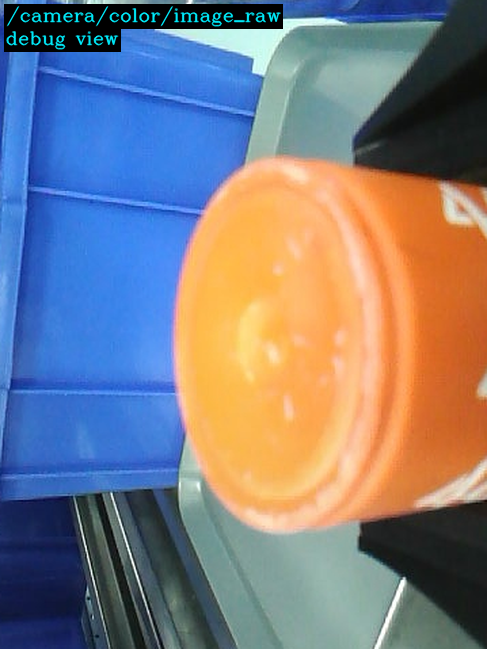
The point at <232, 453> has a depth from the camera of 9 centimeters.
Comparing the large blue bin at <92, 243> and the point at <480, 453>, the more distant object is the large blue bin at <92, 243>.
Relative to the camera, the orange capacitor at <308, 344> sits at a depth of 8 centimeters.
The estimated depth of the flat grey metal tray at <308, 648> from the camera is 37 centimeters.
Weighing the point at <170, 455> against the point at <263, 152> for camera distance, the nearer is the point at <263, 152>.
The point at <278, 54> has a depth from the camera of 41 centimeters.
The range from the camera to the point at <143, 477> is 52 centimeters.
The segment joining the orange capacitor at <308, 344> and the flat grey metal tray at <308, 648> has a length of 34 centimeters.
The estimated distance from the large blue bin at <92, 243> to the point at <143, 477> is 20 centimeters.
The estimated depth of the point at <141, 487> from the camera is 53 centimeters.
